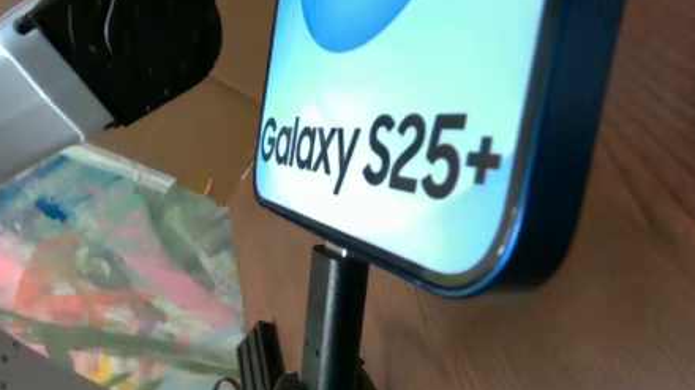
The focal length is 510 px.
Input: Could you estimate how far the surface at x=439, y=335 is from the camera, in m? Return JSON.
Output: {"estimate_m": 0.430}
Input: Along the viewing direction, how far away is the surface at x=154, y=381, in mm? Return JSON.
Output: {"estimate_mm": 1202}
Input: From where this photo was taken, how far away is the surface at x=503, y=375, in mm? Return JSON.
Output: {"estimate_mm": 372}
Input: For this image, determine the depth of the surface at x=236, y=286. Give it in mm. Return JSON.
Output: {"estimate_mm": 1102}
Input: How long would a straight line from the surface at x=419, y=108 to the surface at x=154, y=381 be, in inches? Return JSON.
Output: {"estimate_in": 52.1}
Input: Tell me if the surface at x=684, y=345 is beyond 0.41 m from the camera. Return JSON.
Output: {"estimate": false}
